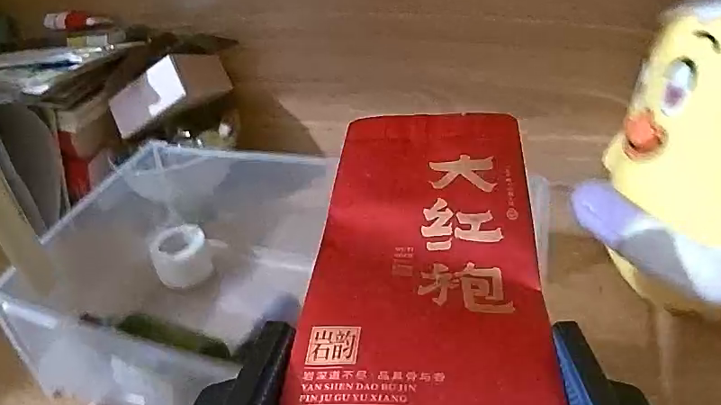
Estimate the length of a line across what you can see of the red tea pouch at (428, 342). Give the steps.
Physical size ≈ 5.2 cm
Edges: (293, 340), (555, 344)
Size in the image = sqrt((555 - 293)^2 + (344 - 340)^2) = 262 px
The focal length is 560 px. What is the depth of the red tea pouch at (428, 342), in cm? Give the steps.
Distance from the camera = focal length * physical size / size in the image = 560 * 5.2 / 262 = 11.1 cm
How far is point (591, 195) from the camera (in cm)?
28.0
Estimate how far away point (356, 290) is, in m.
0.119
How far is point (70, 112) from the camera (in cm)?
35.3
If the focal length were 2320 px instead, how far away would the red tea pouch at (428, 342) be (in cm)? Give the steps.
Distance from the camera = focal length * physical size / size in the image = 2320 * 5.2 / 262 = 46.0 cm
